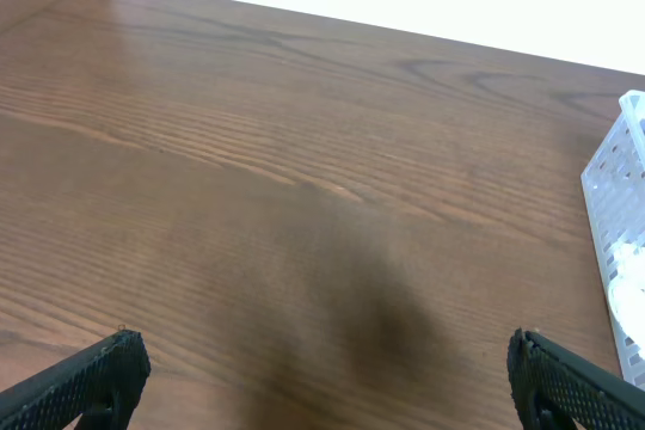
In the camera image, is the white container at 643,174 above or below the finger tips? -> Above.
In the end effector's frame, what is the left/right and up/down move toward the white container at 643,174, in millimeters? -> 234 mm to the right, then 24 mm down.
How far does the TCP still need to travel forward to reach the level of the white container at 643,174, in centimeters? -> Approximately 19.4 cm.
